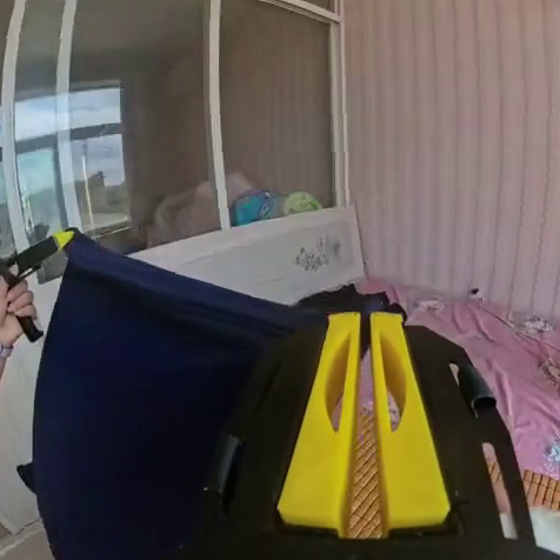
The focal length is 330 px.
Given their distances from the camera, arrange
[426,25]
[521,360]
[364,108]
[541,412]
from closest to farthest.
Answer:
1. [541,412]
2. [521,360]
3. [426,25]
4. [364,108]

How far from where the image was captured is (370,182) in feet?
6.698

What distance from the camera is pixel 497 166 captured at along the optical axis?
1435mm

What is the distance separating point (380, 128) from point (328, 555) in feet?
7.152

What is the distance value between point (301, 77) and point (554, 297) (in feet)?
6.473

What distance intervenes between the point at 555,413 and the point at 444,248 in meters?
1.198

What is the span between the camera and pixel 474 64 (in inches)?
53.66

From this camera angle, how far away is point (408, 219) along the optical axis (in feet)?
6.263

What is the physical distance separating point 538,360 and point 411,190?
1.227 m

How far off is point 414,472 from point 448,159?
1952 millimetres

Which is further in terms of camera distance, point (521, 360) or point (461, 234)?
point (461, 234)

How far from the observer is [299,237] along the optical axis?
6.101 ft

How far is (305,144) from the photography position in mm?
1966

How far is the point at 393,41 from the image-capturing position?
1.658 metres

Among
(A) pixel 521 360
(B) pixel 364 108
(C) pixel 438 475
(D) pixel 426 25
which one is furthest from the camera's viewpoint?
(B) pixel 364 108

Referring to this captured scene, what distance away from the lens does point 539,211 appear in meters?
1.320

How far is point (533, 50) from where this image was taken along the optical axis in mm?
1107

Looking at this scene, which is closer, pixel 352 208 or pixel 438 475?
pixel 438 475

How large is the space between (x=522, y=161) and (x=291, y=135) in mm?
1317

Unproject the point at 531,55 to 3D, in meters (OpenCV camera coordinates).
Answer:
(1.166, -1.205, 1.128)

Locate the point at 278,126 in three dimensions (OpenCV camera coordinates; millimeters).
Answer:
(-43, -888, 1841)

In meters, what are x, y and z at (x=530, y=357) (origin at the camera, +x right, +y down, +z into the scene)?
(1.049, 0.318, 1.095)

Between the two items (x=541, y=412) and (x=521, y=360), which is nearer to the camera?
(x=541, y=412)
